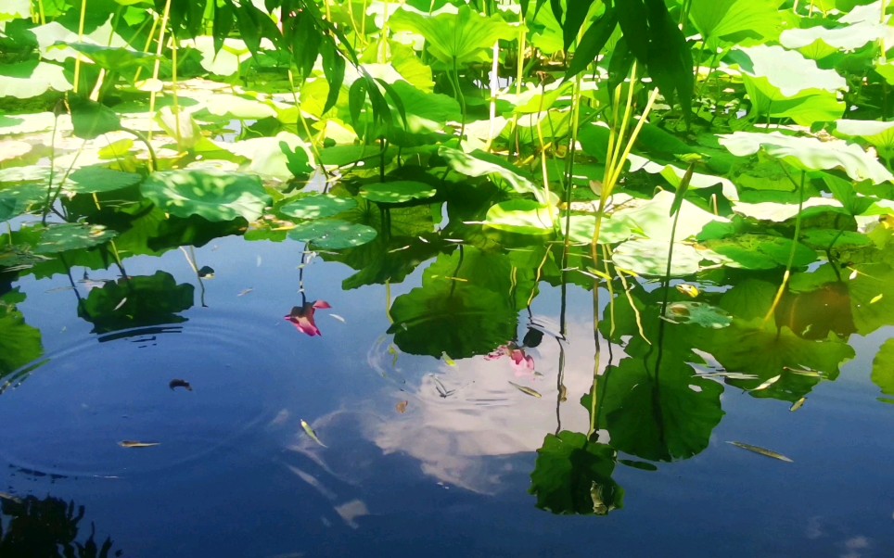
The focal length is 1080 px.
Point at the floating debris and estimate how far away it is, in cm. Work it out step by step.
Location: (761, 451)
Edges: (727, 441), (794, 461)
Size in pixels = √((794 − 727)² + (461 − 441)²) = 70 px
Real size ≈ 12.9 cm
Depth = focal length × real size / size in pixels = 1080 × 12.9 / 70 = 199.0 cm
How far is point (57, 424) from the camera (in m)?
2.030
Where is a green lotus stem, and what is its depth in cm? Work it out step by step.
Location: (791, 253)
Edges: (763, 323), (804, 173)
Size in pixels = √((804 − 763)² + (323 − 173)²) = 156 px
Real size ≈ 36.9 cm
Depth = focal length × real size / size in pixels = 1080 × 36.9 / 156 = 255.5 cm
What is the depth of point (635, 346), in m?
2.345
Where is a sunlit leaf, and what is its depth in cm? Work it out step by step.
Location: (207, 194)
Edges: (140, 187), (269, 199)
Size in pixels = √((269 − 140)² + (199 − 187)²) = 130 px
Real size ≈ 35.0 cm
Depth = focal length × real size / size in pixels = 1080 × 35.0 / 130 = 290.8 cm
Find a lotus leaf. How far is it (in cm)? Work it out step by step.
Location: (317, 206)
Edges: (279, 209), (356, 202)
Size in pixels = √((356 − 279)² + (209 − 202)²) = 77 px
Real size ≈ 21.7 cm
Depth = focal length × real size / size in pixels = 1080 × 21.7 / 77 = 304.4 cm
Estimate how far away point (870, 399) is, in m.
2.177
